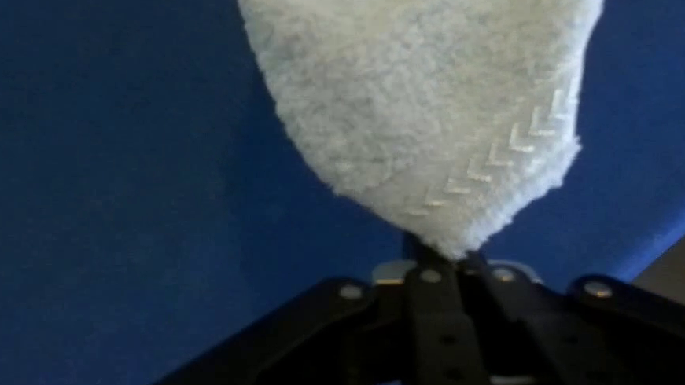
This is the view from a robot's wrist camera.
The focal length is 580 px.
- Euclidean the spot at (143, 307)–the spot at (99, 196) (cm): 6
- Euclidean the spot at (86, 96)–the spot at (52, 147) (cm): 3
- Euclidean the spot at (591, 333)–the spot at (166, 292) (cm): 23
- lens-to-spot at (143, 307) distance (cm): 28
